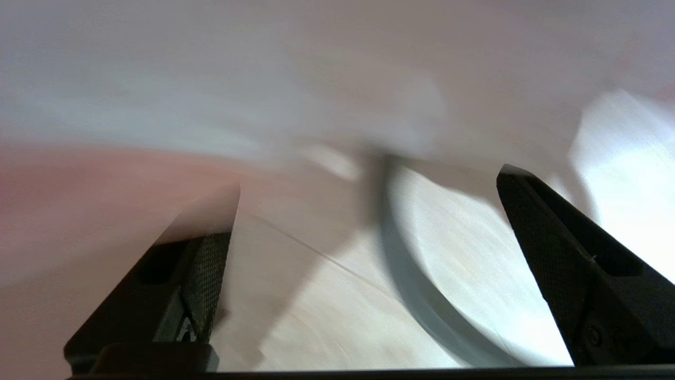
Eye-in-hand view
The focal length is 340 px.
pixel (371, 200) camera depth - 24.2 centimeters.
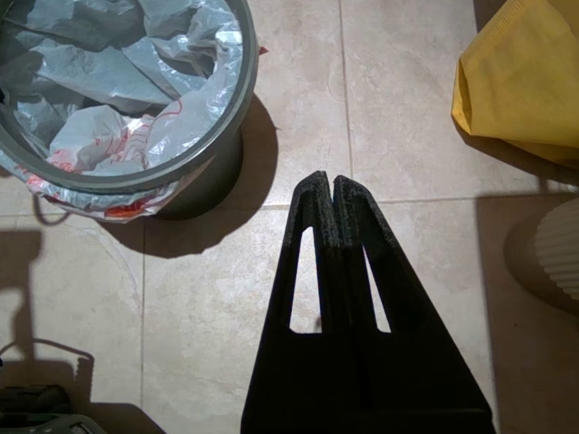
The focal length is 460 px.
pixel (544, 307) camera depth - 64.8 centimeters.
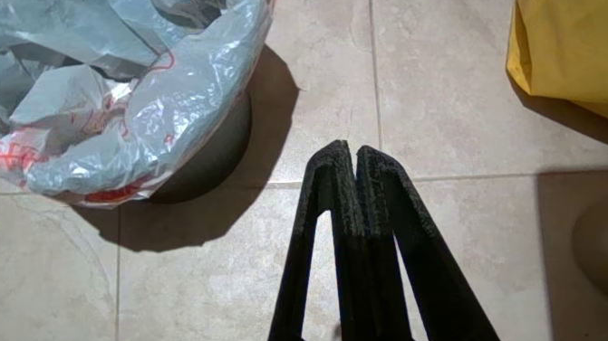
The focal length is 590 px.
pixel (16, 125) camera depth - 43.8 centimeters.
